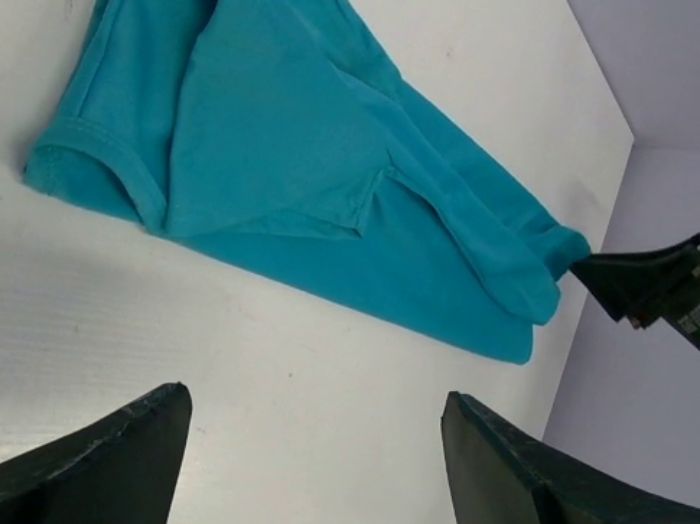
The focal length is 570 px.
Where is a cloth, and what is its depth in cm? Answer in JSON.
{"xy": [241, 121], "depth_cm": 28.1}
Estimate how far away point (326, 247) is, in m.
0.379
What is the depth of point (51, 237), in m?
0.256
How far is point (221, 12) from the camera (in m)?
0.245
